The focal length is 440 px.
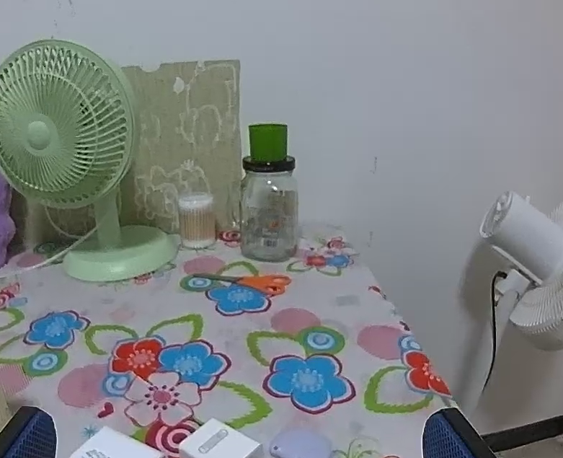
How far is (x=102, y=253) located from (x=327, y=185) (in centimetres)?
38.1

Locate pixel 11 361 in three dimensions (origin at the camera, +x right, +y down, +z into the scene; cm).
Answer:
(-27.7, 13.1, 38.3)

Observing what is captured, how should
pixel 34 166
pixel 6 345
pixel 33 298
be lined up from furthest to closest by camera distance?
pixel 33 298 > pixel 34 166 > pixel 6 345

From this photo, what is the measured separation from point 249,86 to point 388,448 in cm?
56.0

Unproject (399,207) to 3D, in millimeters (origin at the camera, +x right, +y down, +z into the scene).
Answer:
(213, -42, 782)

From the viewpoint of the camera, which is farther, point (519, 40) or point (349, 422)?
point (519, 40)

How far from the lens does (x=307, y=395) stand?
36.0cm

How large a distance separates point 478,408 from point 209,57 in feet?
3.387

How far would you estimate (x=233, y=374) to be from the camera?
1.264ft

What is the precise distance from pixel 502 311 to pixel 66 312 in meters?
0.682

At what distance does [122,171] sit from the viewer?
50.0 centimetres

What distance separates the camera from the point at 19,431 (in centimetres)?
8.2

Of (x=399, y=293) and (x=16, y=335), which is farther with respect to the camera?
(x=399, y=293)

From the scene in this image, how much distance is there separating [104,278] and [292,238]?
0.875 feet

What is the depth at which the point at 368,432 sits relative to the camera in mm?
318

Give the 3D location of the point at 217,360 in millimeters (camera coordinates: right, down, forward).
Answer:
(-60, 124, 403)

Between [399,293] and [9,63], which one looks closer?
[9,63]

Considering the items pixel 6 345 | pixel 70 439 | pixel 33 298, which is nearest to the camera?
pixel 70 439

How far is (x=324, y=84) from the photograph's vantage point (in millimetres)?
695

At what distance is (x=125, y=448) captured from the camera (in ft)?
0.857

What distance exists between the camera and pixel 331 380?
380mm

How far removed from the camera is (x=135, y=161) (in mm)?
694

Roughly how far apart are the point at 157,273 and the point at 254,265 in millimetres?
133
